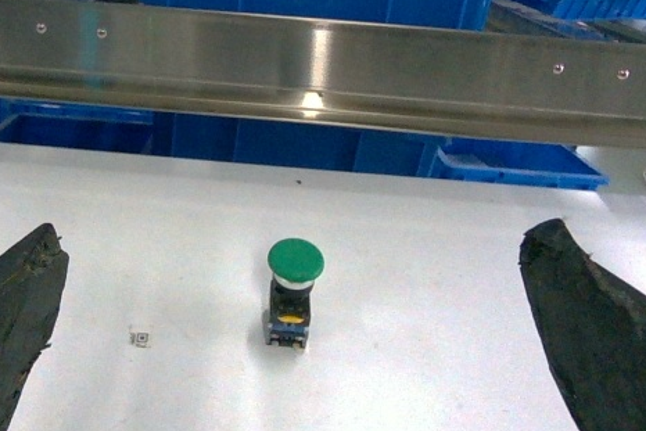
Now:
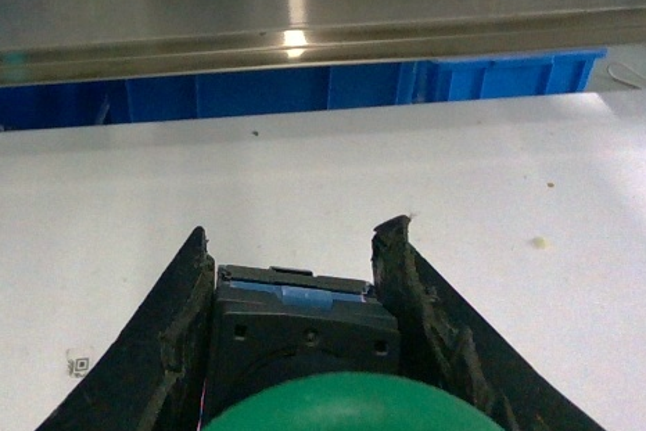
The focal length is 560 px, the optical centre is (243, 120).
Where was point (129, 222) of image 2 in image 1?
[186, 235]
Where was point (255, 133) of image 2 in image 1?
[299, 182]
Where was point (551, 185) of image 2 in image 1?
hidden
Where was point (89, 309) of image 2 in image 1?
[149, 297]
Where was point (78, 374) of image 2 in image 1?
[139, 344]
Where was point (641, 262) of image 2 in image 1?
hidden
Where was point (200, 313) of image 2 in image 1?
on the gripper
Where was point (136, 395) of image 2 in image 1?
on the gripper
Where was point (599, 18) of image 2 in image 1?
[599, 123]
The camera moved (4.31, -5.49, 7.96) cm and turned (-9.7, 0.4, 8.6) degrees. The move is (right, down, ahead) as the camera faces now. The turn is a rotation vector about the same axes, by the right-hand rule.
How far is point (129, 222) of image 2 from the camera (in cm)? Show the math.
Same point in image 1: (186, 235)
Lens distortion: small
With the camera's turn undone = (186, 235) rotated by (9.7, -0.4, -8.6) degrees = (194, 146)
Shift in y = 146 - 222 = -76 px
Pixels from centre = 146 - 120 = 26 px
Depth = (focal length * move down - pixels from centre * move ahead) / shift = (560 * (-5.49) - 26 * 7.96) / (-76) = (-3074.4 - 206.96) / (-76) = -3281.36 / (-76) = 43.2 cm
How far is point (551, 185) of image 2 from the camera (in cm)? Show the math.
Same point in image 1: hidden, so can't triangulate
Depth ~ 43.9 cm
